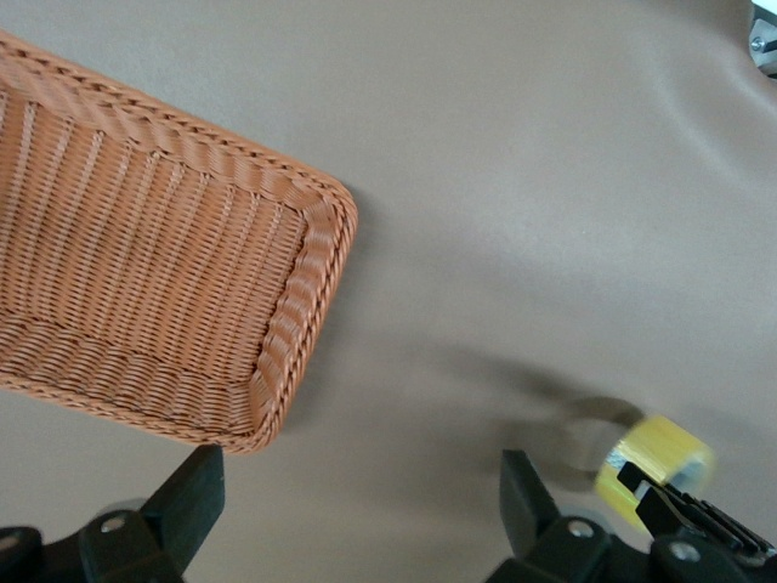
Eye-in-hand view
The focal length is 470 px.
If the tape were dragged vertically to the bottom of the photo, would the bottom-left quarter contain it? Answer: No
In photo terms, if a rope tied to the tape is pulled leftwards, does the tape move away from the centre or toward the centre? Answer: Toward the centre
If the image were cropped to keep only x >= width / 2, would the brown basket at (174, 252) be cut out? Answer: Yes
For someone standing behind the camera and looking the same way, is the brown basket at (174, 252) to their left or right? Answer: Left
